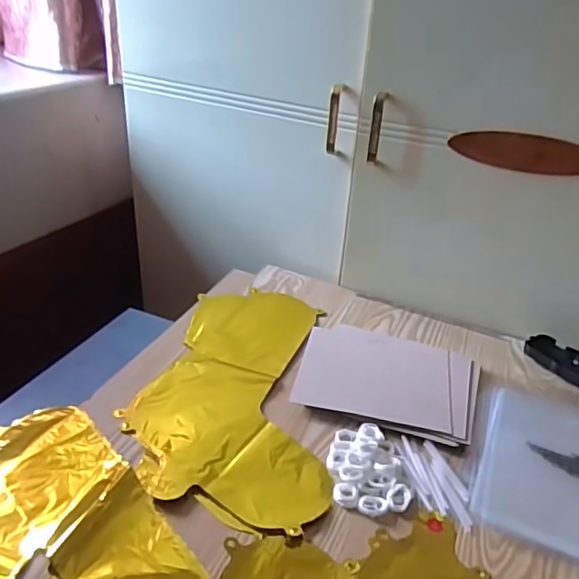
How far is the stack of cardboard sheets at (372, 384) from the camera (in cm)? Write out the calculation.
Opposite edges: (301, 359), (474, 403)
Physical size ≈ 23.1 cm
Size in pixels = √((474 - 301)² + (403 - 359)²) = 179 px
Focal length ≈ 550 px
Depth = focal length · physical size / size in pixels = 550 · 23.1 / 179 = 71.0 cm
